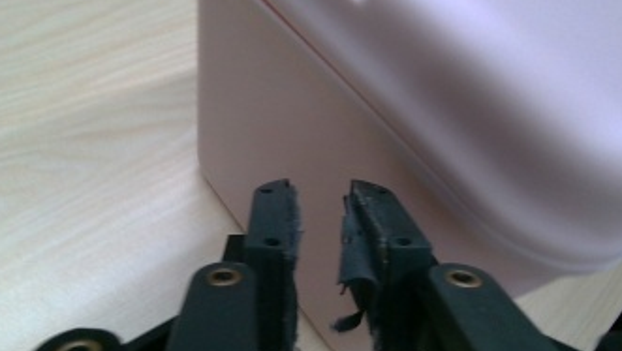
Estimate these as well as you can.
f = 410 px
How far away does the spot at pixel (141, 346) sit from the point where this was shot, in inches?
Maybe 2.4 inches.

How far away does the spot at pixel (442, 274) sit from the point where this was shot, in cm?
Approximately 7.3 centimetres.

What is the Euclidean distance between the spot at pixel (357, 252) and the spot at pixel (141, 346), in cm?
About 4.6 centimetres.

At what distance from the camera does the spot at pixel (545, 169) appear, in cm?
The spot at pixel (545, 169) sits about 8.6 centimetres away.

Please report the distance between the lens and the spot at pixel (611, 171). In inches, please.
Approximately 3.2 inches.

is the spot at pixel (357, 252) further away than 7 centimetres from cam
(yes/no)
yes

